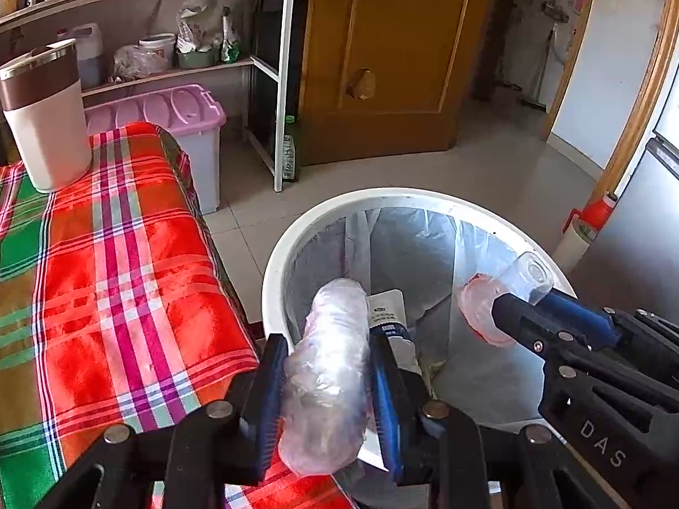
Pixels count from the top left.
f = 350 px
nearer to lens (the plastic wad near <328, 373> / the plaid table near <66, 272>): plastic wad
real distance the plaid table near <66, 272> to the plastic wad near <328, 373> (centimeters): 21
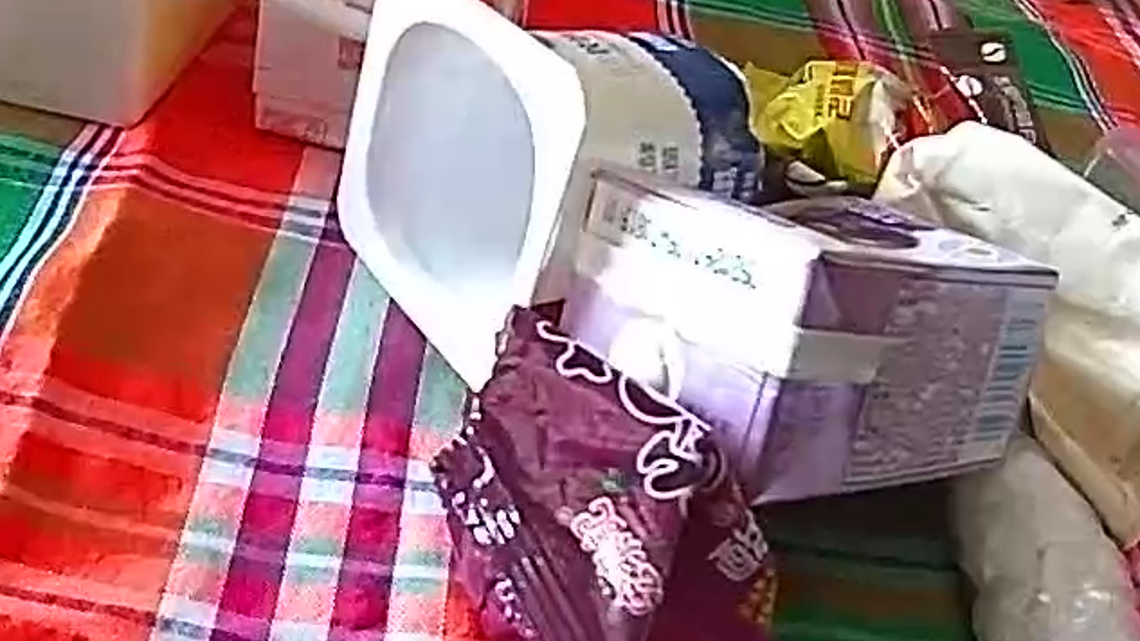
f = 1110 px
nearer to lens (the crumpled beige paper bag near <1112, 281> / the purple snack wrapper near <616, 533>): purple snack wrapper
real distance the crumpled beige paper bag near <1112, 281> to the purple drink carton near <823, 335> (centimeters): 10
